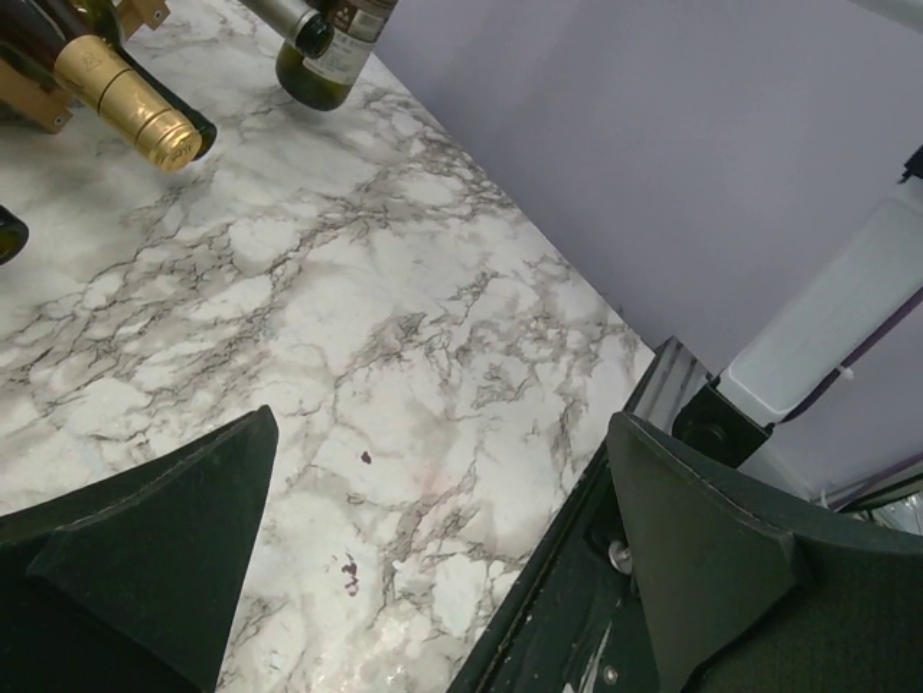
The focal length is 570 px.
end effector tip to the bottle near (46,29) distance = 27.4 centimetres
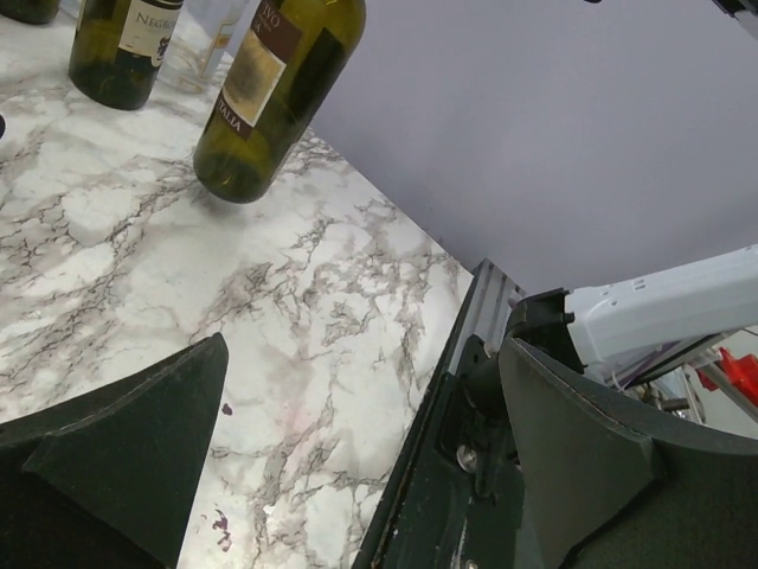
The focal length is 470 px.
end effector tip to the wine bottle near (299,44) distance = 27.6 centimetres
